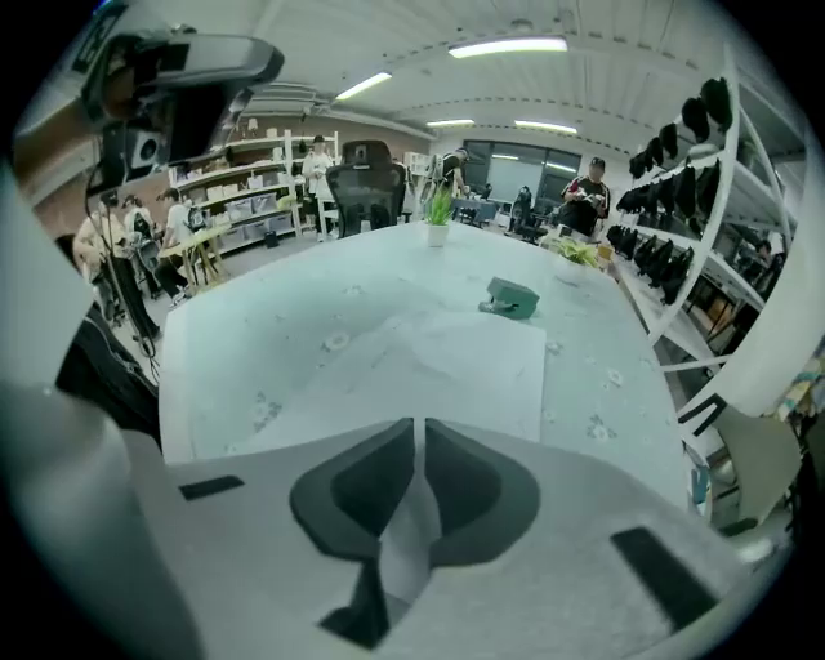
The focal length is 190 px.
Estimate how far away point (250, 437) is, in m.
0.092
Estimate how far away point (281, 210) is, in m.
2.934
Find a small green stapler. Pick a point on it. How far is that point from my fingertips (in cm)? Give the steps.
Where the fingertips would meet: at (402, 415), depth ≈ 10.7 cm
Small green stapler: at (512, 300), depth ≈ 19.1 cm
Forward = object depth − fingertip depth = 19.1 − 10.7 = 8.4 cm
Right of the fingertips ≈ 11.0 cm
Down from the fingertips ≈ -7.9 cm
Straight-line distance = √(forward² + right² + down²) = √(8.4² + 11.0² + (-7.9)²) = 15.9 cm
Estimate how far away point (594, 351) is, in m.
0.174
